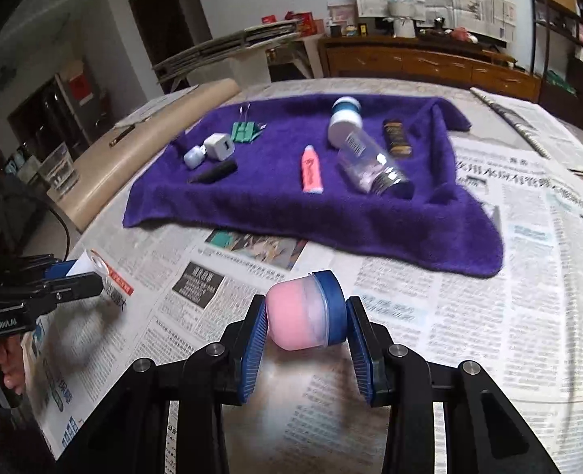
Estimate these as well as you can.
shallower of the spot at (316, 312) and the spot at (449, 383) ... the spot at (449, 383)
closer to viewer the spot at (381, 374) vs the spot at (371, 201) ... the spot at (381, 374)
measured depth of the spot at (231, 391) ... 6.3 cm
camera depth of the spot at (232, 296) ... 17.1 cm
